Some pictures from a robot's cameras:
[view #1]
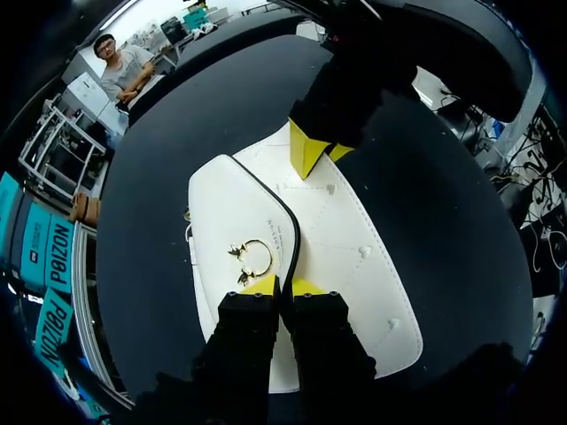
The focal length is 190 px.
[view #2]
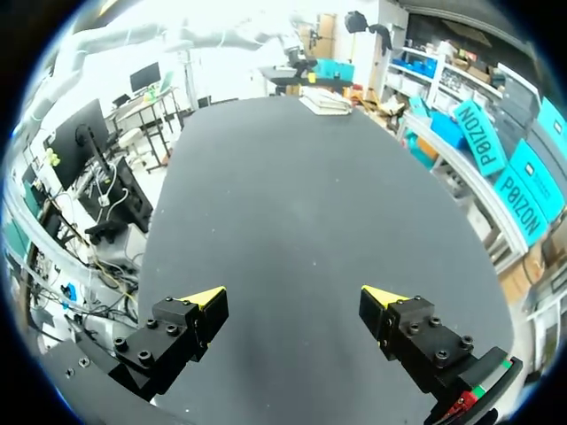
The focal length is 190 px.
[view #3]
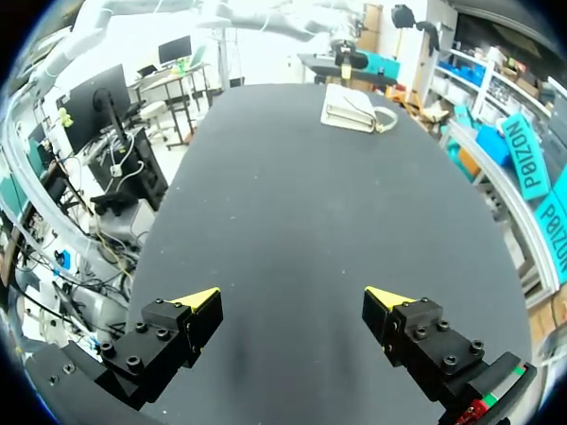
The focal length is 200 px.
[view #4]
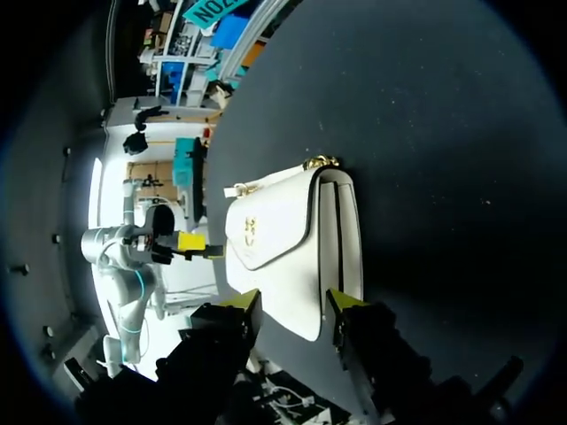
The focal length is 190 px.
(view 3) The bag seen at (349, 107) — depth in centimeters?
42.6 centimetres
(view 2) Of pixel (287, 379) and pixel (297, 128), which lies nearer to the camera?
Pixel (287, 379)
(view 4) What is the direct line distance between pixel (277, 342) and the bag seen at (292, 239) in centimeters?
26.5 centimetres
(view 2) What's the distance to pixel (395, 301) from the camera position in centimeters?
8.1 centimetres
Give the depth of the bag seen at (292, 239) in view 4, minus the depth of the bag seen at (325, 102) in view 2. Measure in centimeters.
-43.4 centimetres
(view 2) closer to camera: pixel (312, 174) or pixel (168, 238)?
Pixel (168, 238)
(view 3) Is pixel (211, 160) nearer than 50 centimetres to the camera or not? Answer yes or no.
Yes
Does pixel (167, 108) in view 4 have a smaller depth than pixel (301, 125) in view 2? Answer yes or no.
No
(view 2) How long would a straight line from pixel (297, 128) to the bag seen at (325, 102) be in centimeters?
19.6 centimetres
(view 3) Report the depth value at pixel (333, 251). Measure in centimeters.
24.0 centimetres
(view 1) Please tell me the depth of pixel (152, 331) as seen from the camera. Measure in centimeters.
16.4 centimetres
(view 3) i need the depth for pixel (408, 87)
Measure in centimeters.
250.3 centimetres
